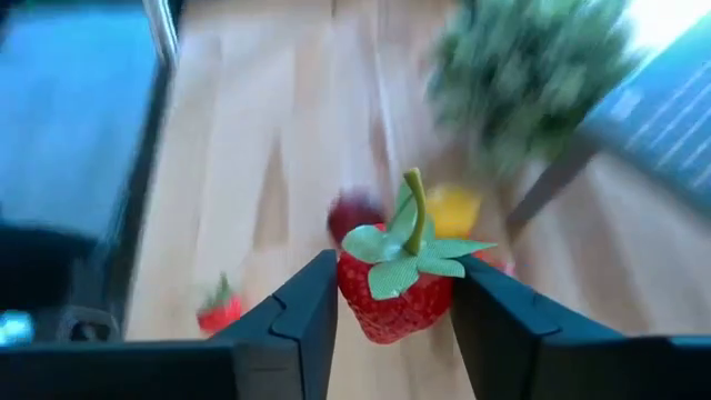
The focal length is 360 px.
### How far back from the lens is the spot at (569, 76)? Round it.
Approximately 20 cm.

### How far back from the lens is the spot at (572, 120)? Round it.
Approximately 20 cm.

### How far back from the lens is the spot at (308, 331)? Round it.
Approximately 6 cm.

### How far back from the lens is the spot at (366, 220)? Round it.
Approximately 27 cm.

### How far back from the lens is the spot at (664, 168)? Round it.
Approximately 16 cm.

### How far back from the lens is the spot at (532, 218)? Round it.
Approximately 29 cm.

